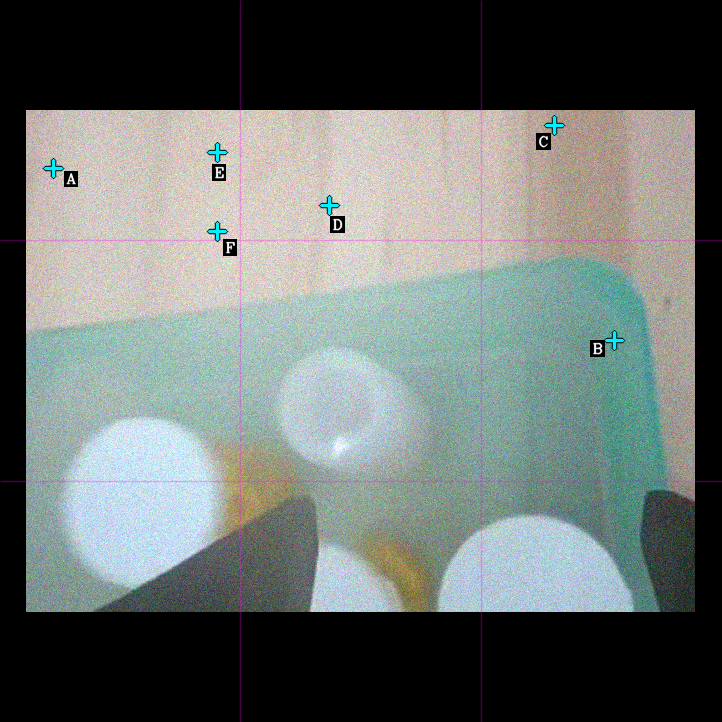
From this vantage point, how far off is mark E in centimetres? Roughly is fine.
27
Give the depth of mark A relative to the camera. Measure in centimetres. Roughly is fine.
30
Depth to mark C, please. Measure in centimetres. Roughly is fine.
24
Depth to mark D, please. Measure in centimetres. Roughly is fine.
26
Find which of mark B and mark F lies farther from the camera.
mark F
